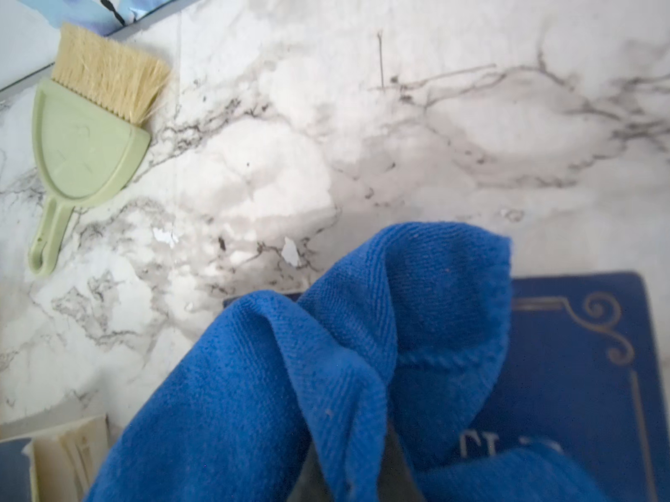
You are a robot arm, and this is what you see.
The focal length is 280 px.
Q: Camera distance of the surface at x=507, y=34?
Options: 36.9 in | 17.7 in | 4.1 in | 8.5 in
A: 4.1 in
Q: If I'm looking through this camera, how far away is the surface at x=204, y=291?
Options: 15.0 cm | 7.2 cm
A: 15.0 cm
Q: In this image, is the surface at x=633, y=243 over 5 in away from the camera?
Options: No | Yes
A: No
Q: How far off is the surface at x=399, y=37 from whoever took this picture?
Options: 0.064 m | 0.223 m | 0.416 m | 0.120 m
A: 0.120 m
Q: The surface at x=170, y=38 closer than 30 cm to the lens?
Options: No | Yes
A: Yes
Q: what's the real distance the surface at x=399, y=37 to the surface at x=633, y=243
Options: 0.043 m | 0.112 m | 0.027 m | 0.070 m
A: 0.112 m
